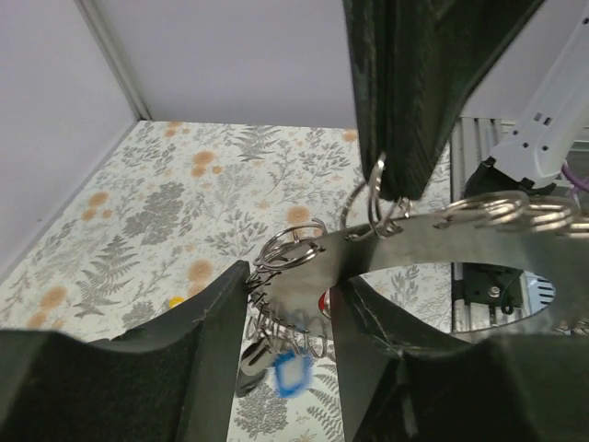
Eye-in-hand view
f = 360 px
Q1. How far away does the point at x=162, y=192 sit from the point where this was shot? In centimetres, please. Just the number.
A1. 68.4

Q2. Between the point at x=50, y=336 and the point at x=195, y=362, how much farther out is the latter? In centimetres, please. Just the number.
A2. 3.4

Q3. Which of the point at x=564, y=102 and the point at x=405, y=306 is at the greater distance from the camera?
A3. point at x=405, y=306

Q4. Please report the distance between the lens and the point at x=383, y=262. In centimetres, please. Just the number.
A4. 10.8

Q5. Depth to the point at x=116, y=289, please. In centimetres, please. Just the number.
A5. 55.3

Q6. Please estimate how far the point at x=50, y=336 lies from the point at x=116, y=289. In centimetres, please. Just the number.
A6. 58.6

